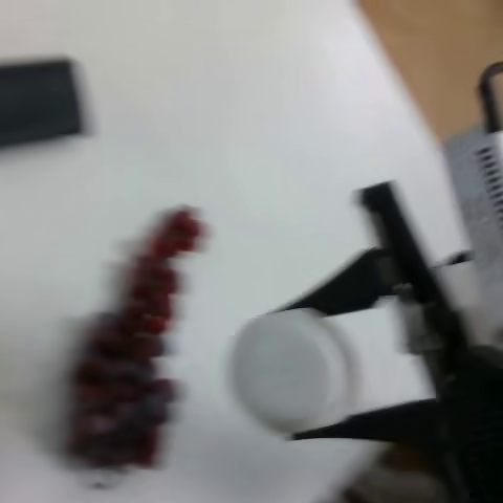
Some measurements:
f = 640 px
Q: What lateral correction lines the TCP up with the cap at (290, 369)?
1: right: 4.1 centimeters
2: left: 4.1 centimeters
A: 1: right: 4.1 centimeters
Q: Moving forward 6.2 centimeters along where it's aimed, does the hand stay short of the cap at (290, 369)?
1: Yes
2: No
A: 1: Yes
